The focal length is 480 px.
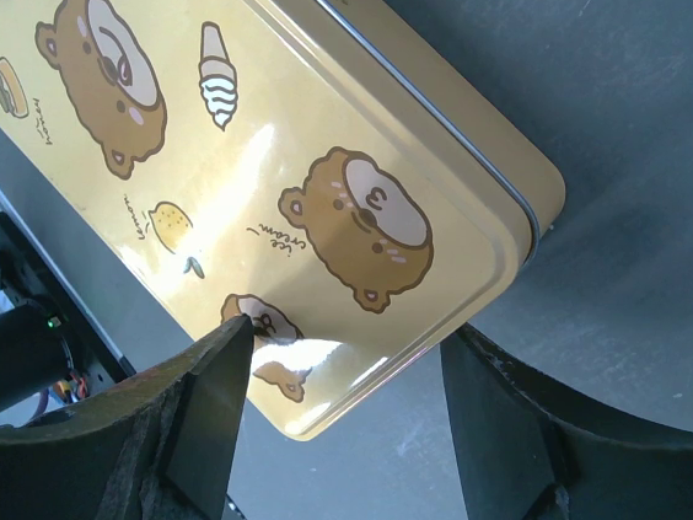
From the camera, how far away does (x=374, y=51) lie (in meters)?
0.109

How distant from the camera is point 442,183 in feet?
0.324

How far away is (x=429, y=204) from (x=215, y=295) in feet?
0.272

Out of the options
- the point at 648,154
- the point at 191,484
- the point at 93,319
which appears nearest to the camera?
the point at 191,484

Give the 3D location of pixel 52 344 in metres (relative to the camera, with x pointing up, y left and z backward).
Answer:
(-0.060, 0.207, -0.340)

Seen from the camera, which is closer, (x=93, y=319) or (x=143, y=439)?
(x=143, y=439)

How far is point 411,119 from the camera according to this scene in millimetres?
102

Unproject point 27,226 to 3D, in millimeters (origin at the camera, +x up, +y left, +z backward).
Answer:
(24, 234, -355)

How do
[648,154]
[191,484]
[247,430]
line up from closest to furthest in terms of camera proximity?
[191,484]
[648,154]
[247,430]

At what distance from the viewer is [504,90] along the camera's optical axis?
136 millimetres

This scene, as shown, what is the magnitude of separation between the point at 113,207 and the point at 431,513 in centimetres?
18.6

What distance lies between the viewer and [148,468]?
74 mm

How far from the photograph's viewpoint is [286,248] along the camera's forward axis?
0.130 meters

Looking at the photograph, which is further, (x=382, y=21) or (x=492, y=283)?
(x=382, y=21)

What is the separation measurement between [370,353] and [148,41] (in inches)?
4.01

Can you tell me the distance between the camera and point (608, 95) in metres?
0.122

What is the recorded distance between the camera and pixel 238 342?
0.427 ft

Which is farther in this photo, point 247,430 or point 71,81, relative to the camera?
point 247,430

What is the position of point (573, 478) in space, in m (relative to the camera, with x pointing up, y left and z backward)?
(-0.028, -0.029, -0.061)

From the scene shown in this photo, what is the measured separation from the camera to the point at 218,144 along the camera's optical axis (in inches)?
5.06

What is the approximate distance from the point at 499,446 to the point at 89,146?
6.06 inches

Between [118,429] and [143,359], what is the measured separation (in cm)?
28.4

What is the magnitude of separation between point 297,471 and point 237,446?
4.9 centimetres
